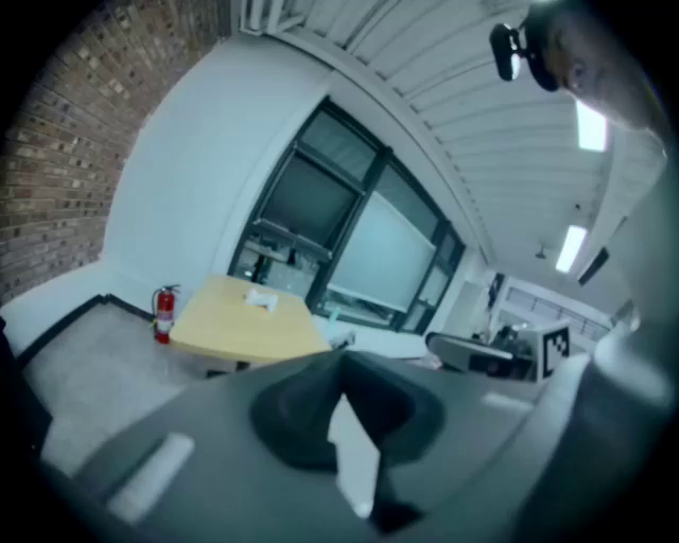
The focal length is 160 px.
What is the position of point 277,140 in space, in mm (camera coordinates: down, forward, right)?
(-973, 951, -468)

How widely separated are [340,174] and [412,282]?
1977 millimetres

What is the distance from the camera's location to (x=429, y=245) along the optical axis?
8.230 feet

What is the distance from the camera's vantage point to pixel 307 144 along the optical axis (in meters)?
1.266

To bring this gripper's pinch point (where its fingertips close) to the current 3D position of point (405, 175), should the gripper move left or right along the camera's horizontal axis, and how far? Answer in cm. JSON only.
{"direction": "right", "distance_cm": 90.9}

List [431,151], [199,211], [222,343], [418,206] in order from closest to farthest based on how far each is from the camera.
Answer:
[222,343] < [199,211] < [431,151] < [418,206]

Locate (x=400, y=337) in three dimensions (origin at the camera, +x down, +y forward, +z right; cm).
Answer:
(116.8, 258.1, 104.7)

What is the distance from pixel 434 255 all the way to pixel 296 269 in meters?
2.317

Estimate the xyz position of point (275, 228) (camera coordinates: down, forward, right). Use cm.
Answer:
(-38.7, 136.9, -59.1)

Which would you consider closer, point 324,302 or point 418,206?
point 324,302

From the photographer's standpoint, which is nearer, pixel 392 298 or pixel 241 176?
pixel 241 176

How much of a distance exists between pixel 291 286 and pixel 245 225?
0.848 metres

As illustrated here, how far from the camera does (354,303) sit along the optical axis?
2277mm

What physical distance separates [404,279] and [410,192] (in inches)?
53.18

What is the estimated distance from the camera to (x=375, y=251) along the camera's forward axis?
2.058m

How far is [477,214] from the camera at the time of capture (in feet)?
7.465

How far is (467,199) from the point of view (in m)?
2.070

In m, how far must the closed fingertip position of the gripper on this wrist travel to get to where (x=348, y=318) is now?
2.184

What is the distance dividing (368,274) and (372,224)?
2.131 ft

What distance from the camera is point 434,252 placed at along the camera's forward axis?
2.593m

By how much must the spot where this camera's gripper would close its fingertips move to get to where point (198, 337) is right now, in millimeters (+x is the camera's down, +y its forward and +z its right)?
(155, 271, -448)

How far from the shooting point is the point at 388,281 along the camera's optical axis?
7.524 ft

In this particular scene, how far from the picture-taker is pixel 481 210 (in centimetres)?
215.7

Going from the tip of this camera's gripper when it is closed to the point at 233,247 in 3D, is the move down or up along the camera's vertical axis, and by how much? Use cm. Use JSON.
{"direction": "up", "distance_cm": 24.7}

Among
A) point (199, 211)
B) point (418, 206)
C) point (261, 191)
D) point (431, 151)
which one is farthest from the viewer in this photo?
point (418, 206)

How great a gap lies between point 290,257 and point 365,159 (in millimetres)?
1505

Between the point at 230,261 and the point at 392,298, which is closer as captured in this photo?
the point at 230,261
